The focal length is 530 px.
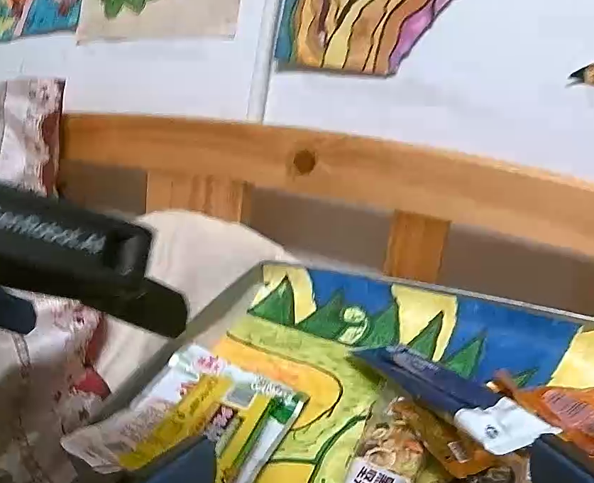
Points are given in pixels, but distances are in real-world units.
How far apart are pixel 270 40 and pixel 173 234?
0.721 ft

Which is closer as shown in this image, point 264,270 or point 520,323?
point 520,323

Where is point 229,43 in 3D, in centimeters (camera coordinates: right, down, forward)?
(-7.6, -21.2, 53.8)

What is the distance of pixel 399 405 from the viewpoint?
0.950 feet

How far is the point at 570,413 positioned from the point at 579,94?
11.46 inches

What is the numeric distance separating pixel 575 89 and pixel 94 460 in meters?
0.451

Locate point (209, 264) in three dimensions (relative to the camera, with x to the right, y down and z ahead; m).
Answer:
(-0.074, 0.018, 0.443)

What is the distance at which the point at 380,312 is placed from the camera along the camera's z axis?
412 millimetres

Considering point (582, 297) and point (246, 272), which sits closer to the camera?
point (582, 297)

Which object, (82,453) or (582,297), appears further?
(582,297)

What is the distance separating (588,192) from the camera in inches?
13.78

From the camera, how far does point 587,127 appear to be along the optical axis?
402 mm

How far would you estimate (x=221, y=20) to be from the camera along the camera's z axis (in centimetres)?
53.8

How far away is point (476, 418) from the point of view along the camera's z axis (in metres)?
0.239

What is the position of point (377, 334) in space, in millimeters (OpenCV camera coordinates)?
(61, 71, 398)

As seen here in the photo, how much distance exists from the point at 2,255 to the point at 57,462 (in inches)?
9.18

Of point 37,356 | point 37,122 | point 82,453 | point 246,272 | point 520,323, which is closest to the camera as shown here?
point 82,453

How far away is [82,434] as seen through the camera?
10.38 inches

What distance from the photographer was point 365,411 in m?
0.330

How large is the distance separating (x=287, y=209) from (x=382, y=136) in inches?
4.42

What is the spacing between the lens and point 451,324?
38.9 centimetres

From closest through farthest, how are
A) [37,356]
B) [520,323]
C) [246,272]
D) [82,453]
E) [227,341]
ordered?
[82,453], [37,356], [520,323], [227,341], [246,272]

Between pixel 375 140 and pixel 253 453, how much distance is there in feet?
0.864
